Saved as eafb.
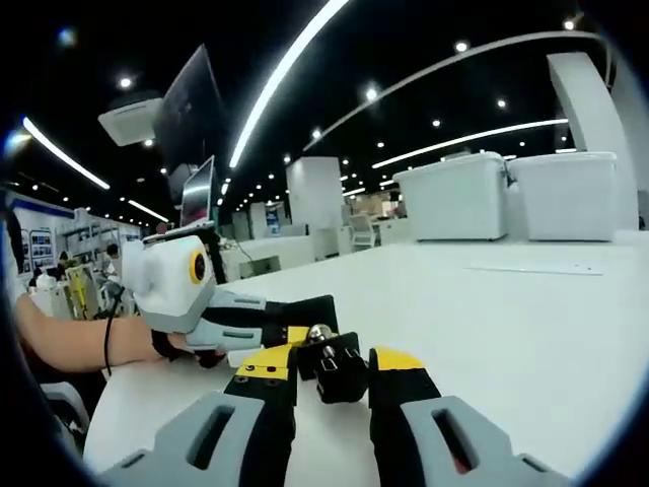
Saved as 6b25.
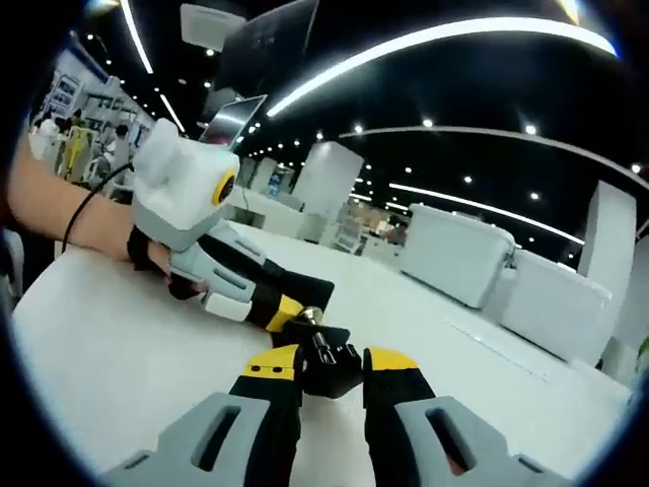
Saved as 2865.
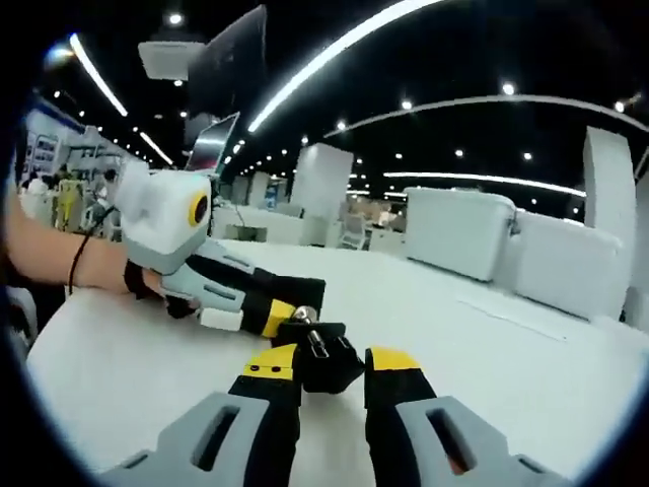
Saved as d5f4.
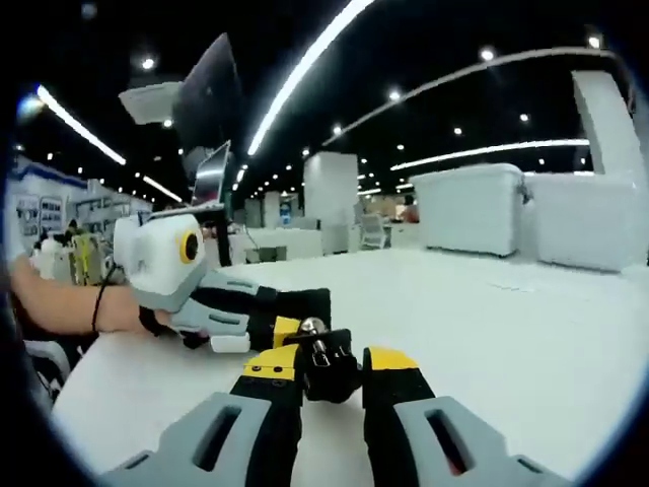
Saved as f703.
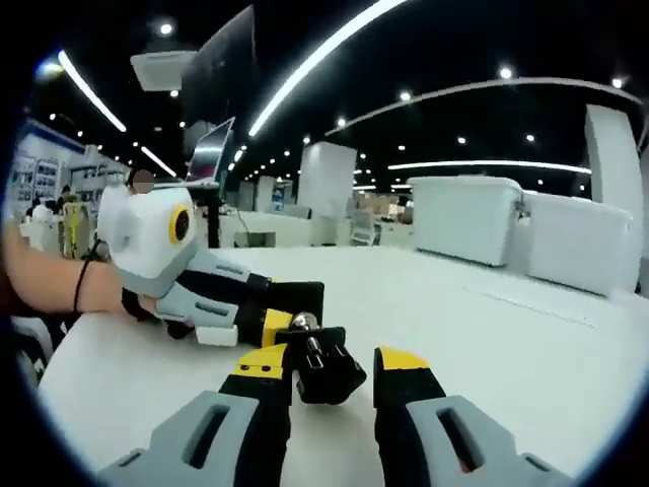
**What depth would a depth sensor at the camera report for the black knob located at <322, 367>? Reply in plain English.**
I'd say 0.10 m.

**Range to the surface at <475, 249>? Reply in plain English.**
Around 0.57 m.

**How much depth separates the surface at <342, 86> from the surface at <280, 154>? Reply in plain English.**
Approximately 2.03 m.

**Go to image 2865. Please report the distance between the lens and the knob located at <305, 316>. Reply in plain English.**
I'd estimate 0.15 m.

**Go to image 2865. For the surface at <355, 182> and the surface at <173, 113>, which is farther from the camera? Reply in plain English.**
It's the surface at <355, 182>.

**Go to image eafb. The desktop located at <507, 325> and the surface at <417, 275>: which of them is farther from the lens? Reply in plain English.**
The farther one is the surface at <417, 275>.

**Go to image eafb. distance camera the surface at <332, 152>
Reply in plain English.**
Roughly 5.05 m from the viewpoint.

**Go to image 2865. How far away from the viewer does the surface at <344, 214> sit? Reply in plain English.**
It's about 3.95 m away.

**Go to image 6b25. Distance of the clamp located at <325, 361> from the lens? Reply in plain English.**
It's about 0.10 m away.

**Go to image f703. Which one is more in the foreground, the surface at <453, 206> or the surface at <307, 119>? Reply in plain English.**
Should be the surface at <453, 206>.

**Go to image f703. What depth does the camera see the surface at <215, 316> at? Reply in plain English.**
Approximately 0.12 m.

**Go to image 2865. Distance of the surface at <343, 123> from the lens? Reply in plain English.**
Looks like 4.03 m.

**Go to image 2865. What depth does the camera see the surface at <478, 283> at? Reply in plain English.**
Depth: 0.58 m.

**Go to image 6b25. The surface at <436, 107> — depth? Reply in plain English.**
Depth: 2.45 m.

